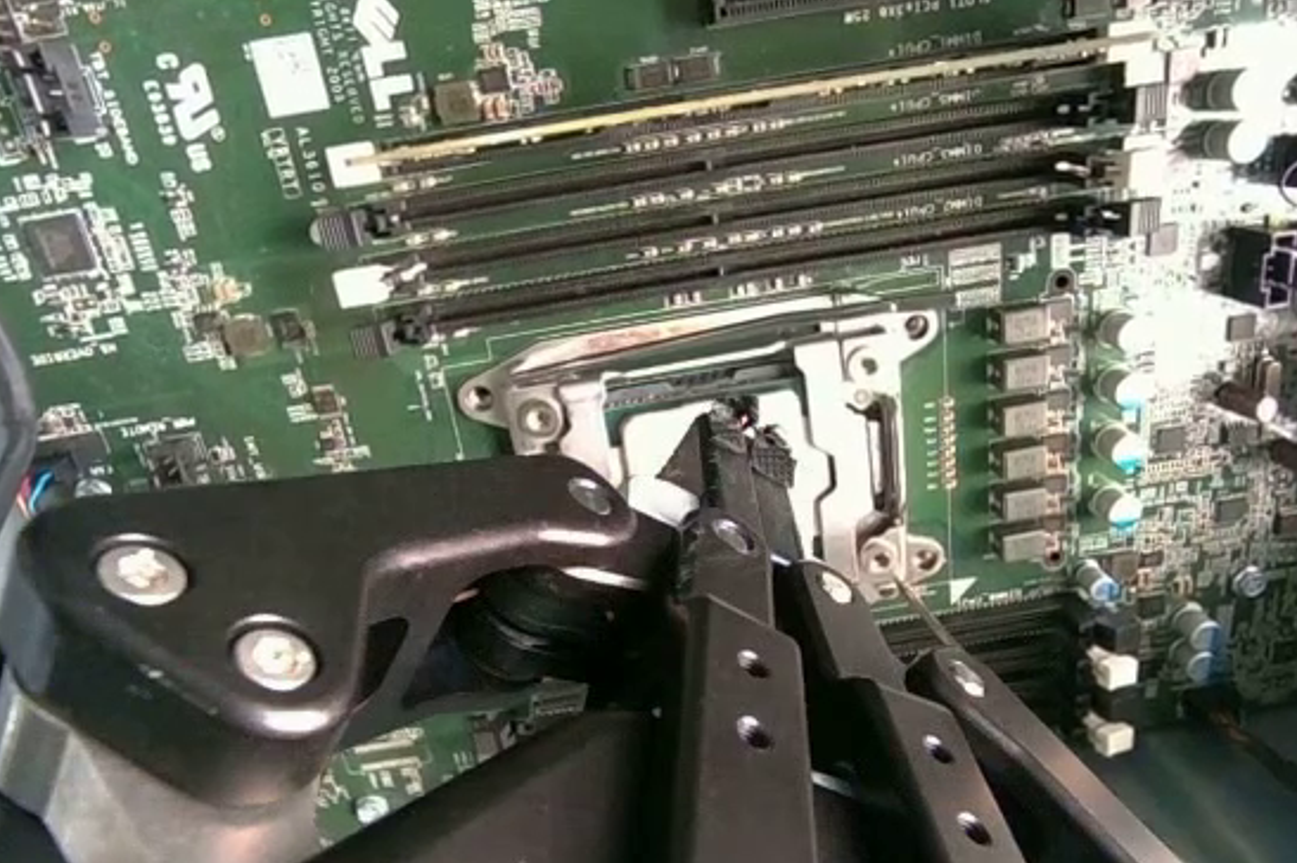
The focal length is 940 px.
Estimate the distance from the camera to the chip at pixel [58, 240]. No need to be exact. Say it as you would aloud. eighteen centimetres
